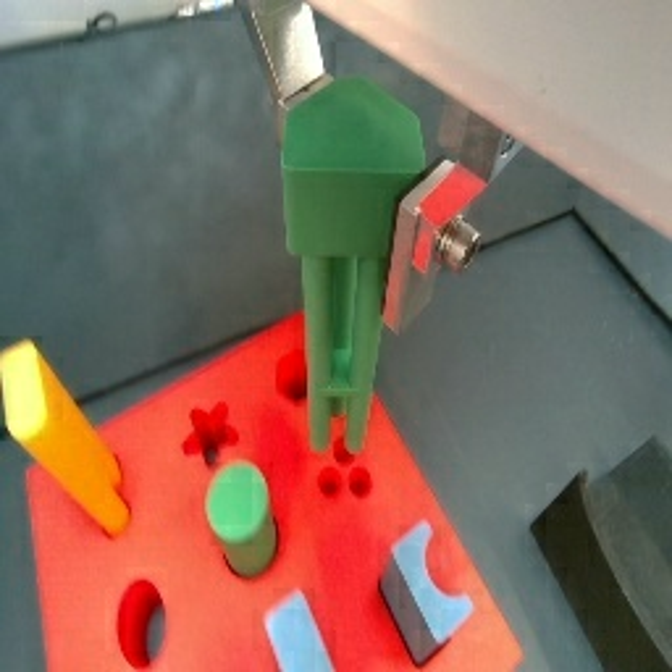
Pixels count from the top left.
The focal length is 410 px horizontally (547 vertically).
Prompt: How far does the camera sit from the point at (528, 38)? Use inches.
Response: approx. 2.5 in

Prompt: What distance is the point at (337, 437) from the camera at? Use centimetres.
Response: approx. 28.9 cm

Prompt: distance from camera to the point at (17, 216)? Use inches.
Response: approx. 12.6 in

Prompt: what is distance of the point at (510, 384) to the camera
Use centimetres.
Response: approx. 37.3 cm

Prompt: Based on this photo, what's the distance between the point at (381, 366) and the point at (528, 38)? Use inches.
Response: approx. 12.7 in

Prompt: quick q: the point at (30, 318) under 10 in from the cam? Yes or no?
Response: no

